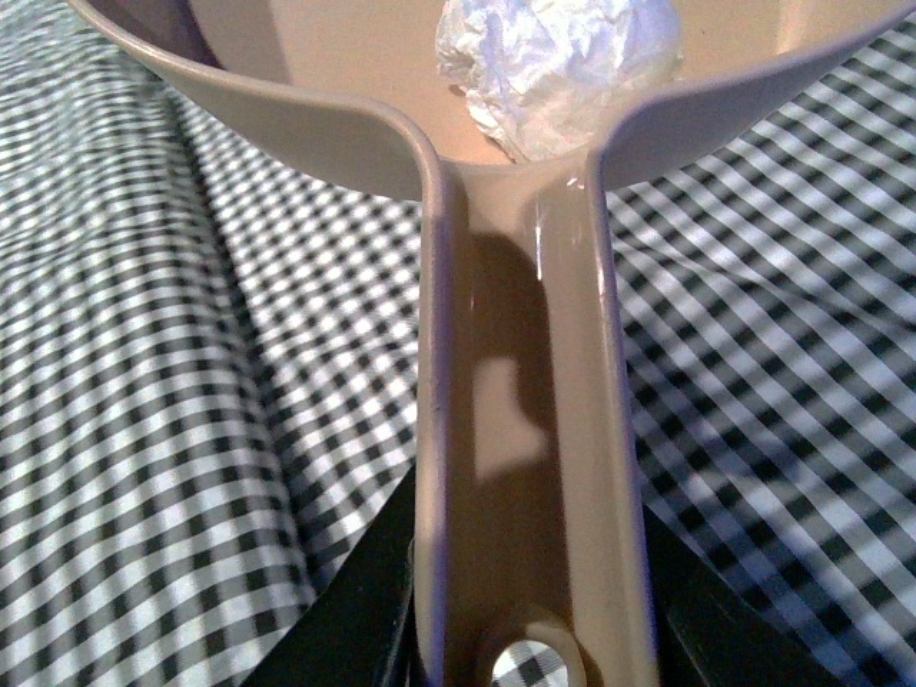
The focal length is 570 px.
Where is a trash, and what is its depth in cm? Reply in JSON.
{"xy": [551, 65], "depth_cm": 13.6}
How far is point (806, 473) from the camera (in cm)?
25.7
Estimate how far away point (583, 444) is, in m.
0.082
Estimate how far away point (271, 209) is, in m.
0.483
